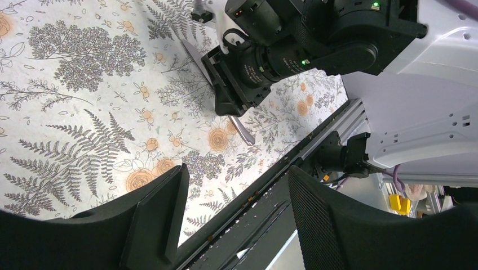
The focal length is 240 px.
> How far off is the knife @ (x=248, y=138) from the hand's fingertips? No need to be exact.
~32 centimeters
